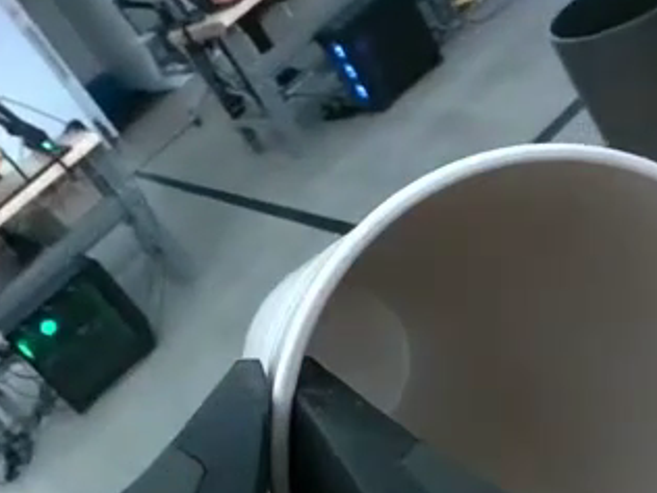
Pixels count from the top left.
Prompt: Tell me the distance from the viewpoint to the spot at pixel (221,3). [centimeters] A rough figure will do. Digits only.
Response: 343

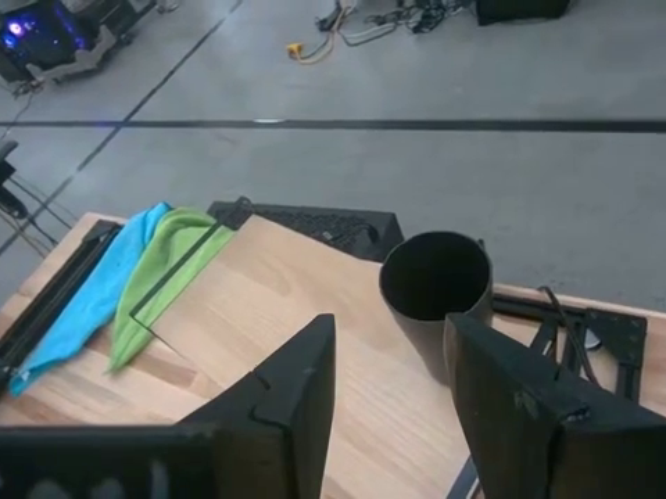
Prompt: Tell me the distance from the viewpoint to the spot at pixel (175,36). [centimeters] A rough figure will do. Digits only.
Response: 430

